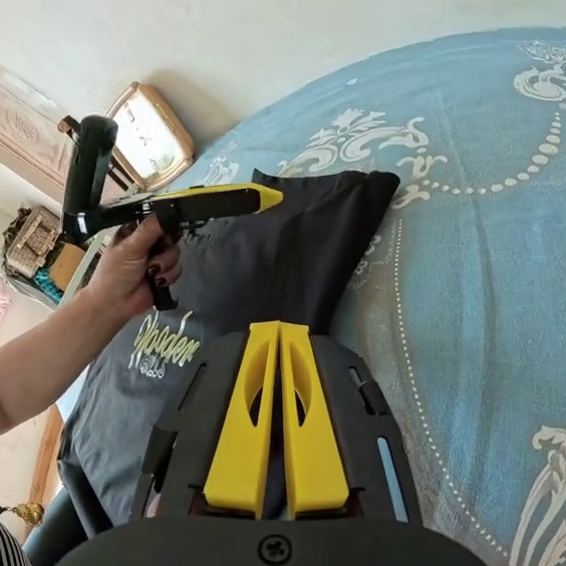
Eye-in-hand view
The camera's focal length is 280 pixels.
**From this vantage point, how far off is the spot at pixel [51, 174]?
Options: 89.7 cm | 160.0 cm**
160.0 cm

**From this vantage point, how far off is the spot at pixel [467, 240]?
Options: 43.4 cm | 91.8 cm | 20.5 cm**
20.5 cm

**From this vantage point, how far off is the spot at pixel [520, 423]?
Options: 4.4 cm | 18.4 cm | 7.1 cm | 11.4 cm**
11.4 cm

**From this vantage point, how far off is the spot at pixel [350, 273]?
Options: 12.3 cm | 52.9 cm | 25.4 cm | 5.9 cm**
25.4 cm

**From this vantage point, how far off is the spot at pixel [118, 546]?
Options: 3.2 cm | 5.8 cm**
3.2 cm

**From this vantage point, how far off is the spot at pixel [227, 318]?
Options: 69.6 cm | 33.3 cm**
33.3 cm

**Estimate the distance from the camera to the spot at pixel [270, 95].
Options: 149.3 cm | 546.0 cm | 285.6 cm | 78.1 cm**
78.1 cm

